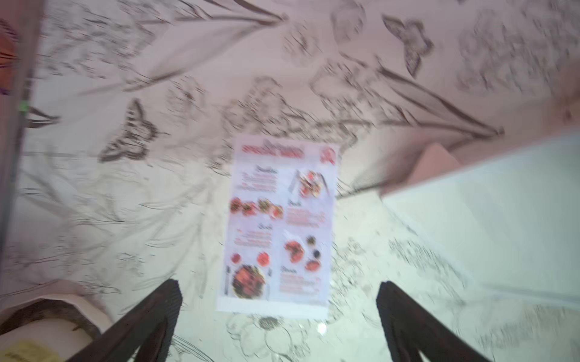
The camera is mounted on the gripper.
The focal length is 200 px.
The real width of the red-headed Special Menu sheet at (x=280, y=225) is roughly 13 cm.
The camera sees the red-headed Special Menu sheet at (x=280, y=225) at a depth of 26 cm.
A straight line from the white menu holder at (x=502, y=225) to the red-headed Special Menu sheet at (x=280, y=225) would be 22 cm long.
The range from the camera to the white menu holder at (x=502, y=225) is 18 cm.
